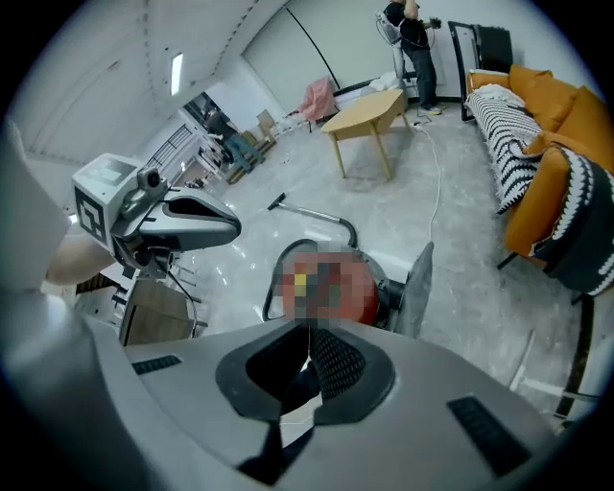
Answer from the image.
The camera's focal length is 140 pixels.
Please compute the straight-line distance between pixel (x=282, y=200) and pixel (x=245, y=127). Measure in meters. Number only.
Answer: 4.466
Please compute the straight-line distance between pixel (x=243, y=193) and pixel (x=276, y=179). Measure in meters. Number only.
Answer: 0.977
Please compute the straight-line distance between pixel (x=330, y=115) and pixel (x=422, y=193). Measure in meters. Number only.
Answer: 2.770
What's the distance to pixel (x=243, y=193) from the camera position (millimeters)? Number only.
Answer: 2570
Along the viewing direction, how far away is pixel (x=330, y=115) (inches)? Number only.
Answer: 90.9
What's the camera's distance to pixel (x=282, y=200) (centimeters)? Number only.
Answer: 154.8
